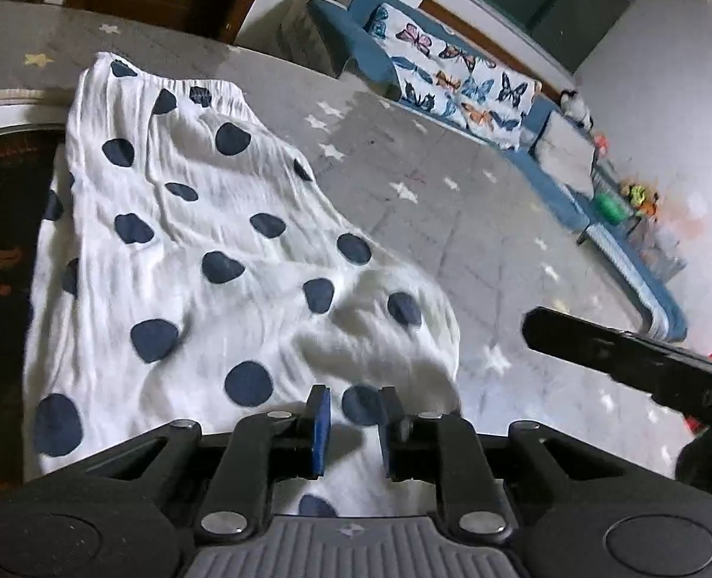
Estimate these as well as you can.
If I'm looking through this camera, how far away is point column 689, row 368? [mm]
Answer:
Around 122 millimeters.
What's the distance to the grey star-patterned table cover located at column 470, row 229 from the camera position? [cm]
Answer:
Around 39.9 centimeters.
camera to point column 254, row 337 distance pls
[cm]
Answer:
Around 18.1 centimeters.
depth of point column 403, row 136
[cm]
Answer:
Around 47.6 centimeters.
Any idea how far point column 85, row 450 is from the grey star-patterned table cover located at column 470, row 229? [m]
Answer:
Around 0.360 meters.
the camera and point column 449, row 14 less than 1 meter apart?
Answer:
No.
